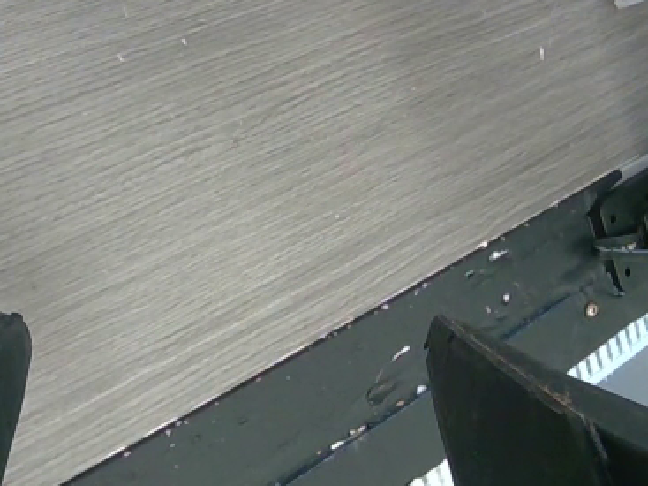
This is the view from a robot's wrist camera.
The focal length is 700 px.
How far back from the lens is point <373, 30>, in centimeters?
40.1 cm
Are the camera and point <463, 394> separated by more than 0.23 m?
no
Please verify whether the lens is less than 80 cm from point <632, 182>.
yes
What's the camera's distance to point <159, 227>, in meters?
0.335 m
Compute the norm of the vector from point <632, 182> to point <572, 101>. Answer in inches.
2.9 in
